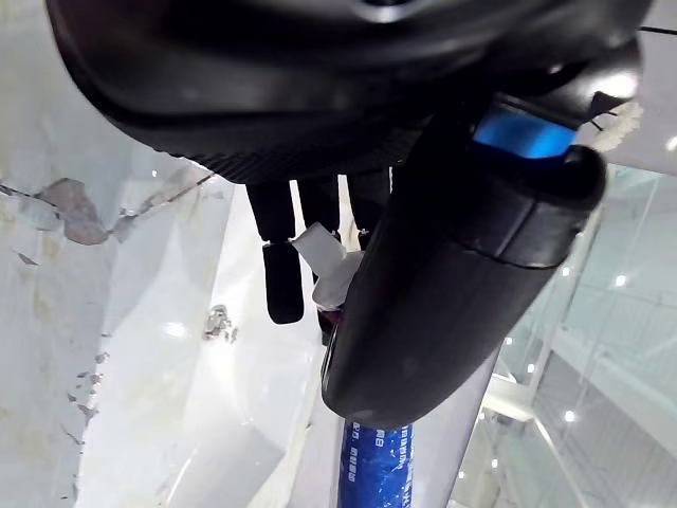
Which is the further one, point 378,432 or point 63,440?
point 63,440

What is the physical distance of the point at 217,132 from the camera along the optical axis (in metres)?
0.064

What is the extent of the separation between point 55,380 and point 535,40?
9.25 inches

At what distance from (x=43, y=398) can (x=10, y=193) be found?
10.9 cm

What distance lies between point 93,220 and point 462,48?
0.605 ft

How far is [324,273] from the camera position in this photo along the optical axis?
0.378ft

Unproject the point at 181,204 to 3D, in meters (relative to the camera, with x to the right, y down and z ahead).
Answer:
(-0.109, -0.039, 0.203)

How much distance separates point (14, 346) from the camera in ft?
0.546

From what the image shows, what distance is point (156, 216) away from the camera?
0.189 m

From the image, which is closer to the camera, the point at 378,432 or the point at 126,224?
the point at 378,432

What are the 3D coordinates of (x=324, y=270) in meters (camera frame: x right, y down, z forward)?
(-0.011, 0.001, 0.116)

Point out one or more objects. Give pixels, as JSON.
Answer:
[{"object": "blue tube", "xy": [372, 466]}]

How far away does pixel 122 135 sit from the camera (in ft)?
0.524

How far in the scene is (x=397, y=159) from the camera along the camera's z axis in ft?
0.284

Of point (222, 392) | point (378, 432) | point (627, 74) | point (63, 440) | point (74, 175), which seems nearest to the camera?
point (627, 74)

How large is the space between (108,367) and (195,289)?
0.072 m

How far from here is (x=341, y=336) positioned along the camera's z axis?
0.077m

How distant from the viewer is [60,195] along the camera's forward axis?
15.5 cm
